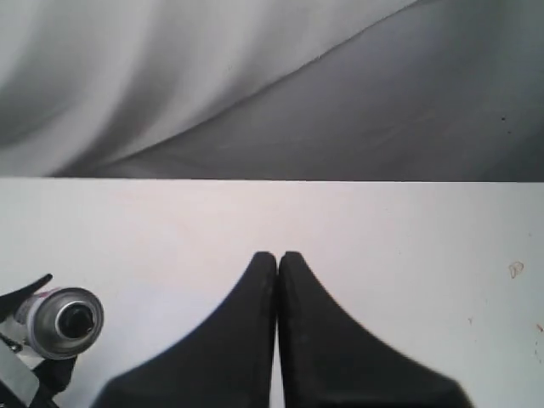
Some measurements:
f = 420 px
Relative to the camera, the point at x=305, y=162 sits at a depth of 996 mm.
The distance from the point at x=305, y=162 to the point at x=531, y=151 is 461 mm.
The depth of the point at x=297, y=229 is 573 mm.
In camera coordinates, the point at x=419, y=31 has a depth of 709 mm.
